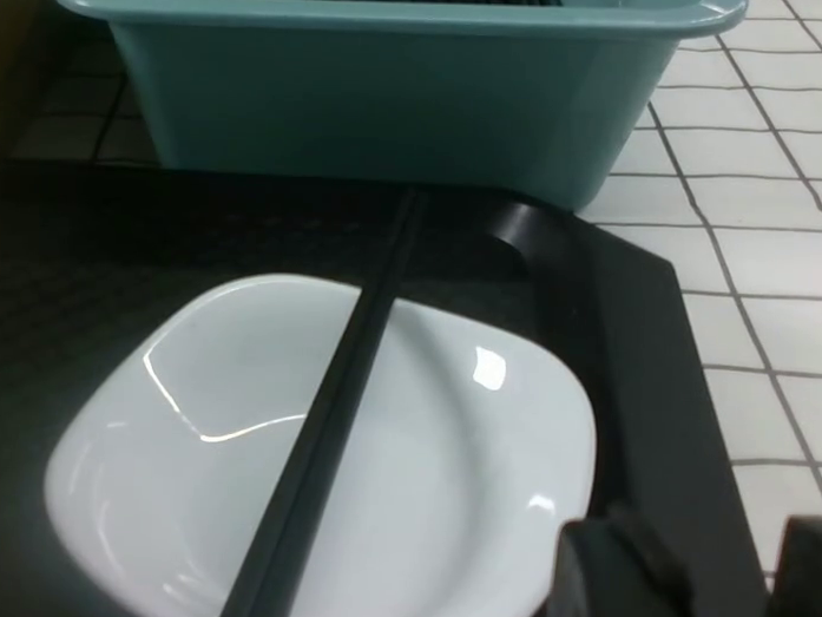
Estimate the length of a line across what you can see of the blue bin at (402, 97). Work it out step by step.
True size ≈ 18.6 cm
Edge pixels: (117, 42), (678, 42)
Size in pixels = 678 − 117 = 561 px
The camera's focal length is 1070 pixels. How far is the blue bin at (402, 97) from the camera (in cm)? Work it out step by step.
Distance from the camera = focal length × true size ÷ size in pixels = 1070 × 18.6 ÷ 561 = 35.5 cm
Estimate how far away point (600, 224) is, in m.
0.42
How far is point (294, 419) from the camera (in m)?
0.32
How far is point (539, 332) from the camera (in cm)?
36.1
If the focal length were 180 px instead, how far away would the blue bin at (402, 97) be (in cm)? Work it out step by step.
Distance from the camera = focal length × true size ÷ size in pixels = 180 × 18.6 ÷ 561 = 6.0 cm
